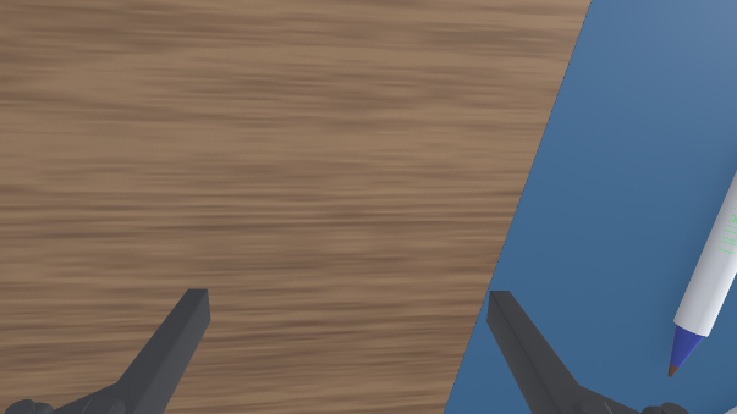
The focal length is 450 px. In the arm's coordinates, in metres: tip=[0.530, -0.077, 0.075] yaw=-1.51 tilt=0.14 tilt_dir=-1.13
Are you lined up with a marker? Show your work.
Marker: pixel (710, 277)
Where the gripper would land: (340, 273)
Gap right in the picture ≈ 0.137 m
Gap up in the picture ≈ -0.005 m
Picture right, in the arm's axes = (cos(yaw), sin(yaw)) = (cos(-1.51), sin(-1.51)) = (0.061, -0.998)
Picture up, in the arm's axes = (-sin(yaw), cos(yaw)) = (0.998, 0.061)
Move = gap right × picture right + gap up × picture up = 0.137 × (0.061, -0.998) + (-0.005) × (0.998, 0.061) = (0.003, -0.137) m
New position = tip + move = (0.530, -0.077) + (0.003, -0.137) = (0.533, -0.214) m
Length of the move = √(0.003² + (-0.137)²) = 0.137 m
Lined up (within 0.02 m)? 0.137 ≥ 0.02, so no
